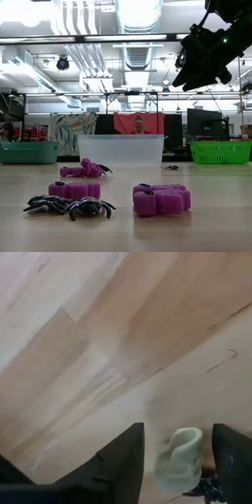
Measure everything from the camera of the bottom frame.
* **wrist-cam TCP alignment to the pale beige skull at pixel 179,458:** left: 0.0 inches / down: 0.4 inches
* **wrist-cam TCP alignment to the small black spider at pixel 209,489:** right: 0.6 inches / down: 1.3 inches
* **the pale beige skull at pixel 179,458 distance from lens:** 4.3 inches
